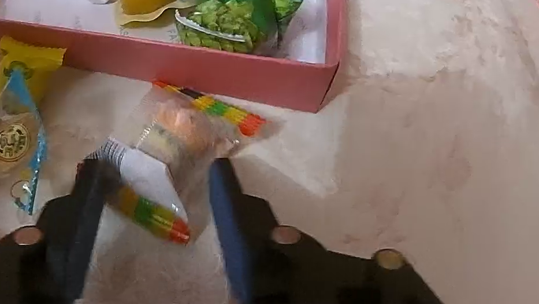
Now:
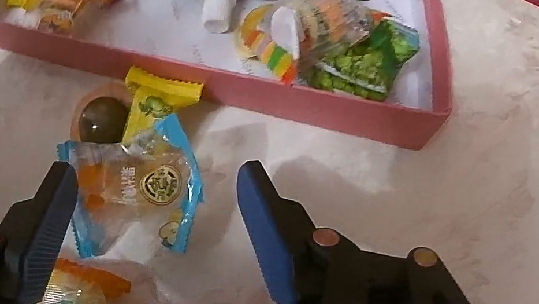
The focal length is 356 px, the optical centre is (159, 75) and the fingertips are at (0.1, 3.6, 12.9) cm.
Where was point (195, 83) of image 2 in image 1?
[61, 48]
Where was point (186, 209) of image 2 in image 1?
[35, 167]
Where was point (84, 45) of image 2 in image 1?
out of view
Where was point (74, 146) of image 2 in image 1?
out of view
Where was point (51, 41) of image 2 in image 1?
out of view
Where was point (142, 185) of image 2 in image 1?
out of view
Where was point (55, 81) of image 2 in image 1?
out of view
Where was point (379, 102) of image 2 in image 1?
[246, 54]
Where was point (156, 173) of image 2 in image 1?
[6, 130]
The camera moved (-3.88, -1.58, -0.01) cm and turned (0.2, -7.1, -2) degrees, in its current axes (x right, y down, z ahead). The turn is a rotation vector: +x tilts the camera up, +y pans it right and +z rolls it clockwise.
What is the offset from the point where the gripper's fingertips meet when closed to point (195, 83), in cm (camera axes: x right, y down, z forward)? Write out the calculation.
In image 1: (61, 48)
Lens distortion: small
Corrected for the turn = (61, 48) rotated by (-0.2, 7.1, 2) degrees = (108, 47)
Parallax in x = 108 - 195 = -87 px
Pixels from centre = 108 - 159 = -51 px
Depth = (focal length · move right - pixels from centre · move ahead) / parallax = (356 · (-3.88) - (-51) · (-0.01)) / (-87) = (-1381.28 - 0.51) / (-87) = -1381.79 / (-87) = 15.9 cm
Right of the camera = (x - centre x) · depth / focal length = (195 - 159) · 15.9 / 356 = 1.6 cm
Down from the camera = (y - centre y) · depth / focal length = (83 - 75) · 15.9 / 356 = 0.4 cm
From the fingertips = (right, down, depth) - fingertips = (1.6, 0.4, 15.9) - (0.1, 3.6, 12.9) = (1.5, -3.2, 3.0) cm
Is that point where the fingertips would close? no
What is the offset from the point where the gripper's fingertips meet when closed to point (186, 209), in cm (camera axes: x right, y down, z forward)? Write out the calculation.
In image 1: (35, 167)
Lens distortion: too large to triangulate
Estimated depth ≈ 11.4 cm
Right of the camera ≈ 0.9 cm
Down from the camera ≈ 4.5 cm
From the fingertips = (right, down, depth) - fingertips = (0.9, 4.5, 11.4) - (0.1, 3.6, 12.9) = (0.8, 0.9, -1.5) cm
Is that point where the fingertips would close? yes
